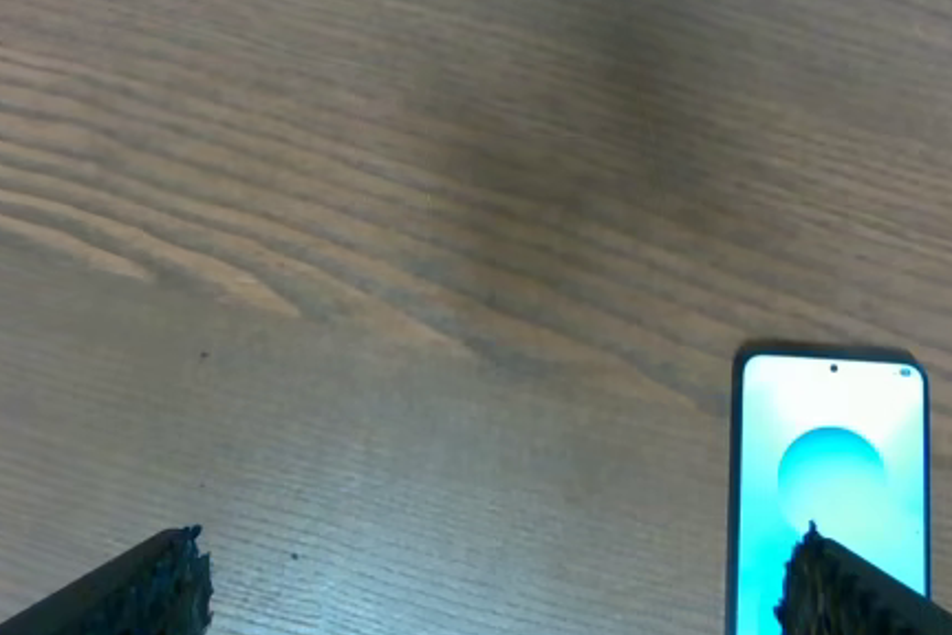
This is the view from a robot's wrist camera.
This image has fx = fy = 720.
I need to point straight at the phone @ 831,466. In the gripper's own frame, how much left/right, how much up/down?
12.9 centimeters to the right and 10.0 centimeters down

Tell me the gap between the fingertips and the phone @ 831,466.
Approximately 22.5 centimeters

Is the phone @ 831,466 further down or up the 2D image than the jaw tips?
Up

